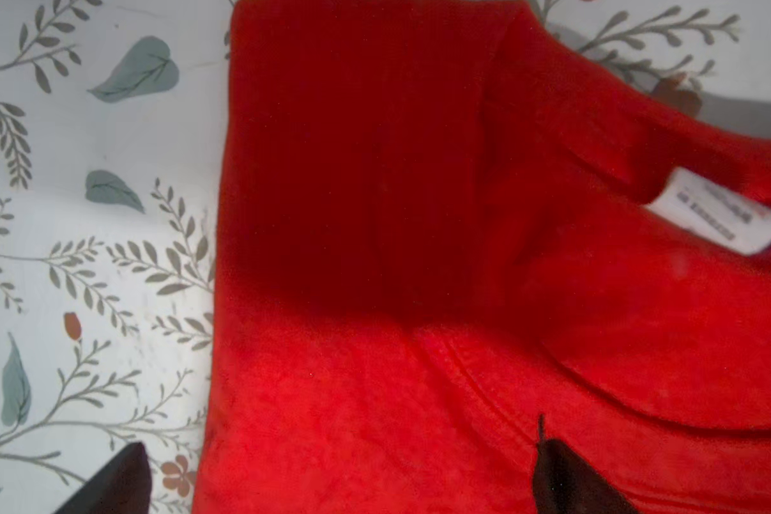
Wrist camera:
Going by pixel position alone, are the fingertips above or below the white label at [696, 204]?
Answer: In the 2D image, the fingertips are below the white label at [696, 204].
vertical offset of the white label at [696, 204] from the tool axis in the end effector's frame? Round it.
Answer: 4 cm up.
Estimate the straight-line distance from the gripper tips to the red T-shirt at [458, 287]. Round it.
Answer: approx 5 cm
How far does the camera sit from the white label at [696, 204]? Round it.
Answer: It's about 11 cm away.
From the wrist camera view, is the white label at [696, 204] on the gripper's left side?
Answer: No.
